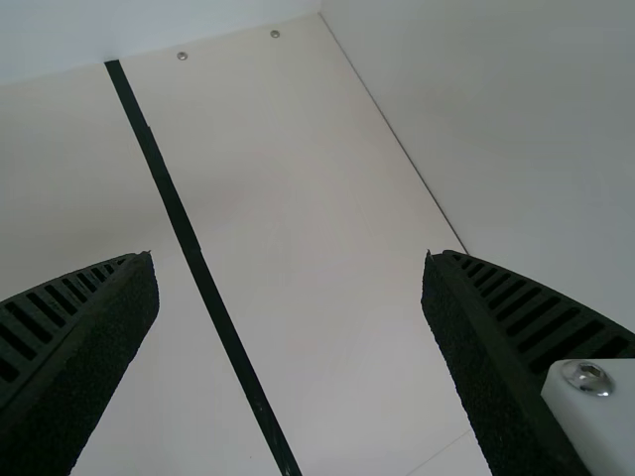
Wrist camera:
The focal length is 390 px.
[request] Next, the distance between the point at (29,133) and the point at (208,407). (Unit: millimetres)
[reply] Straight line: 383 millimeters.
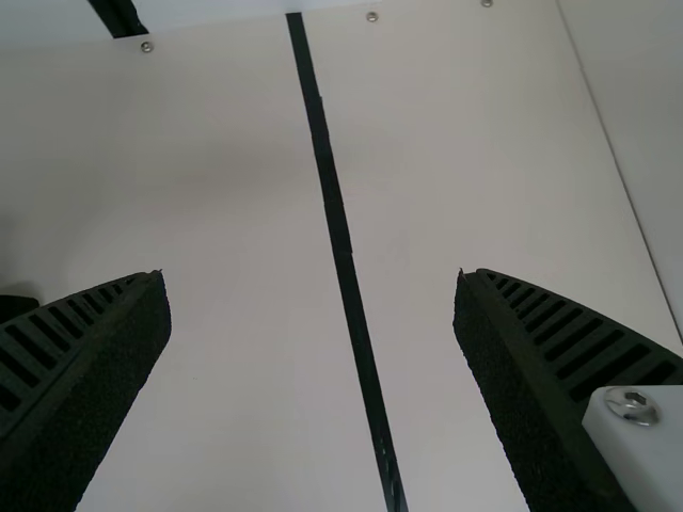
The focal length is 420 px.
[request] Next, the distance between the point at (240,351) and the point at (571,417). (Unit: millimetres)
[reply] Straight line: 357 millimeters.
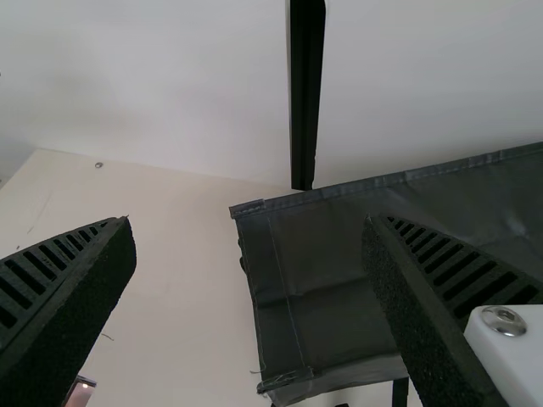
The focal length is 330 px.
[request] Next, the distance between the point at (241,15) and the point at (394,143). (Unit: millimetres)
[reply] Straight line: 269 millimeters.
